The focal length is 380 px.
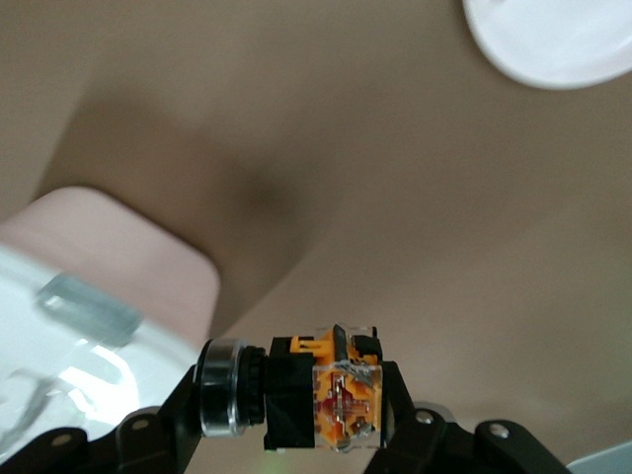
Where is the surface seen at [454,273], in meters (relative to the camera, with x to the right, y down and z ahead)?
(0.154, 0.039, 0.429)

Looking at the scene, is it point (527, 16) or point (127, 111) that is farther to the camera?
point (127, 111)

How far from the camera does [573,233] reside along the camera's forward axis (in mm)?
393

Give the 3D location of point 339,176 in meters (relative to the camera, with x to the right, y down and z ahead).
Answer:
(0.020, -0.060, 0.366)

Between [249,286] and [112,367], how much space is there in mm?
180

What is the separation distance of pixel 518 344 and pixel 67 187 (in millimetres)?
558

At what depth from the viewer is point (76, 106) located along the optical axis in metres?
0.34

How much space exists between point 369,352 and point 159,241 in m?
0.31

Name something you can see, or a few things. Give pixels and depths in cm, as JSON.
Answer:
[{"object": "orange switch", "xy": [321, 392], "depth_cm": 12.9}]

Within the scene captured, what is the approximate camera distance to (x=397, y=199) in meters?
0.38

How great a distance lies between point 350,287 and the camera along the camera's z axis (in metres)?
0.45

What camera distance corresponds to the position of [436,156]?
351 millimetres

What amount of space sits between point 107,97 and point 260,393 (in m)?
0.31

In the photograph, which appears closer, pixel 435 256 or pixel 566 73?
pixel 566 73

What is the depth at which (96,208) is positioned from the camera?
0.36 meters

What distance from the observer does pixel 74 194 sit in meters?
0.36

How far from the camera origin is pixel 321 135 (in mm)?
345

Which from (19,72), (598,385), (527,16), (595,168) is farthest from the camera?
(598,385)
